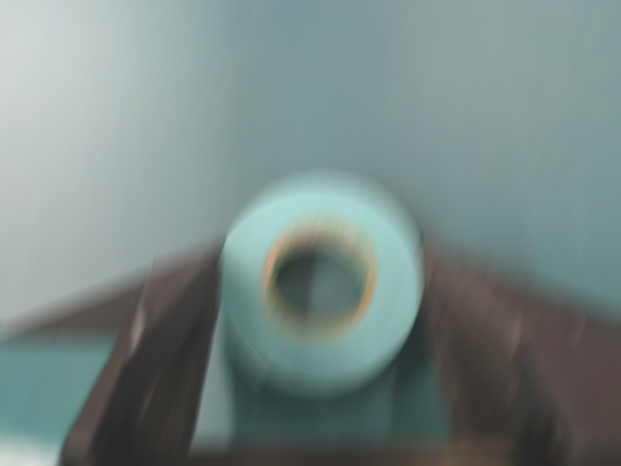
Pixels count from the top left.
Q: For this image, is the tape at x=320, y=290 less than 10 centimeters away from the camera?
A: no
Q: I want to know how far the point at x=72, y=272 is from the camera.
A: 18.1 centimeters
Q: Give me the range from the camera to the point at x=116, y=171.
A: 18.9 centimeters
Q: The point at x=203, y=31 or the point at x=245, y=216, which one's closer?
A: the point at x=245, y=216
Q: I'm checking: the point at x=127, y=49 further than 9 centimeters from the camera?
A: yes
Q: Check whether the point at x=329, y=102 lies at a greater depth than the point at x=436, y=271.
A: yes
